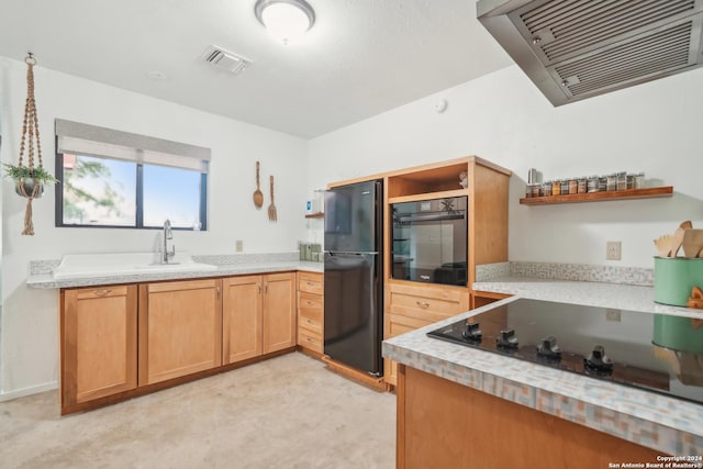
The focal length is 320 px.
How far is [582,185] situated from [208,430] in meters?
2.71

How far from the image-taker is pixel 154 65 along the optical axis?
2.37m

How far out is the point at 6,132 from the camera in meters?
2.31

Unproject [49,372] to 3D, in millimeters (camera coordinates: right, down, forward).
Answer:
(-2283, 1048, 2428)

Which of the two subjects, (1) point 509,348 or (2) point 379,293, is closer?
(1) point 509,348

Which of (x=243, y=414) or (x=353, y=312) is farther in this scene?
(x=353, y=312)

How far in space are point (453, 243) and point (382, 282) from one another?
2.14 feet

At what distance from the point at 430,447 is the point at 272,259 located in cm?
316

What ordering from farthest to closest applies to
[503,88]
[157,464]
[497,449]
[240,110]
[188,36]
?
[240,110] → [503,88] → [188,36] → [157,464] → [497,449]

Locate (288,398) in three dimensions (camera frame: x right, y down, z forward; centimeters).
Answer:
(-46, 118, 232)

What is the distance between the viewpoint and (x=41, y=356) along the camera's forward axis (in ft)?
7.88

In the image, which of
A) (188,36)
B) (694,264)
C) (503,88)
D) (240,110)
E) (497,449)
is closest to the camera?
(497,449)

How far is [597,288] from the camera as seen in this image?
1.75 metres

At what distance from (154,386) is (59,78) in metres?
2.47

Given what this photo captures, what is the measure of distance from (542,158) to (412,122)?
120 cm

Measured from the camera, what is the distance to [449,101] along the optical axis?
8.91 feet

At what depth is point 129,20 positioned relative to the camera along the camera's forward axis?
6.19ft

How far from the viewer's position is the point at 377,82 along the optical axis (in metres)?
2.63

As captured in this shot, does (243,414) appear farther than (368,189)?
No

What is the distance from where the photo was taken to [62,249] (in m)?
2.49

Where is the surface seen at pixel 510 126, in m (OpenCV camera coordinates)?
(1.18, -0.80, 2.38)

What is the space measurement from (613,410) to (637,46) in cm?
106

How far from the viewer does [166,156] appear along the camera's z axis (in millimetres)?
3016
